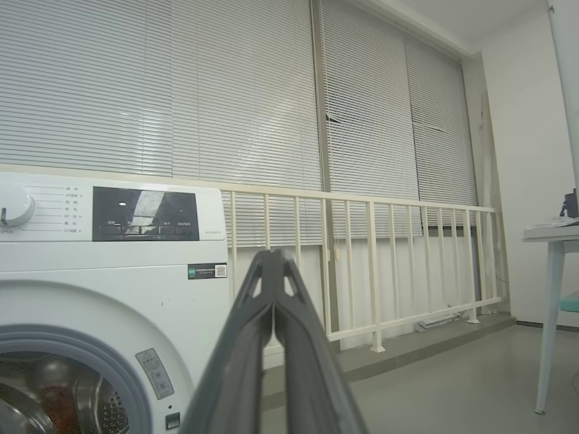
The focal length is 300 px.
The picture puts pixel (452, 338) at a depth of 207 centimeters.
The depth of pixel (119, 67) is 140 centimeters.
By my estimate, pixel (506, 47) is 299 centimeters from the camera.
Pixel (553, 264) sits 119 centimeters from the camera.
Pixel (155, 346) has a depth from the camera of 42 centimeters.
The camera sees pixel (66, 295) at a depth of 37 centimeters.
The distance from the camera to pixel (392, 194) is 234 centimeters.
